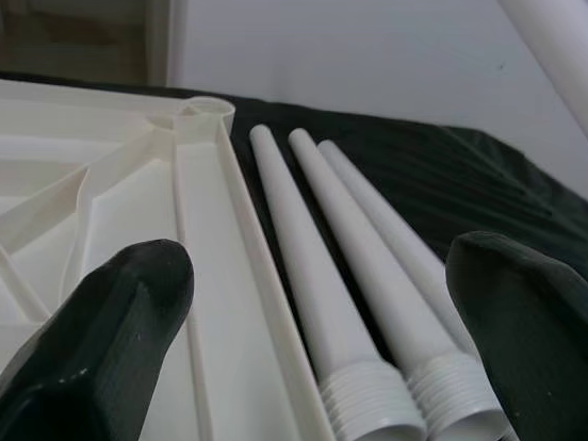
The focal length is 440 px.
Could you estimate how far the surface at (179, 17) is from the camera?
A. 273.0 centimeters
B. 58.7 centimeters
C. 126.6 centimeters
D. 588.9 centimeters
B
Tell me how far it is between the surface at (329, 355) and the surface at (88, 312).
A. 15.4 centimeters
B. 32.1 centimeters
A
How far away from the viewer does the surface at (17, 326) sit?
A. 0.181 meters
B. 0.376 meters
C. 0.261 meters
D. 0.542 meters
A
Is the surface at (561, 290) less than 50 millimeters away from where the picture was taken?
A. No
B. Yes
A
